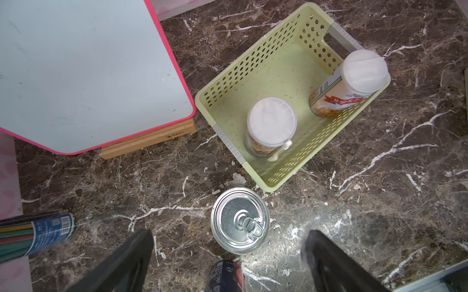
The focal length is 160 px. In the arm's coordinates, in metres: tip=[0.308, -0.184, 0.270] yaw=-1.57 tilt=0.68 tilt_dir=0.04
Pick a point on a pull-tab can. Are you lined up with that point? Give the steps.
Pull-tab can: pixel (239, 223)
Spot straight below the gripper: (232, 204)
Error right in the picture ≈ 0.010 m
Error up in the picture ≈ -0.025 m
Picture right, in the arm's axes = (cos(yaw), sin(yaw)) = (cos(-1.57), sin(-1.57)) = (0.001, -1.000)
Picture up, in the arm's axes = (-sin(yaw), cos(yaw)) = (1.000, 0.001)
Move = error right × picture right + error up × picture up = 0.010 × (0.001, -1.000) + (-0.025) × (1.000, 0.001) = (-0.025, -0.010) m
Target = tip + move = (0.308, -0.184) + (-0.025, -0.010) = (0.283, -0.194) m
Length of the move = √((-0.025)² + (-0.010)²) = 0.027 m
Lined up (within 0.02 m)? 0.027 ≥ 0.02, so no
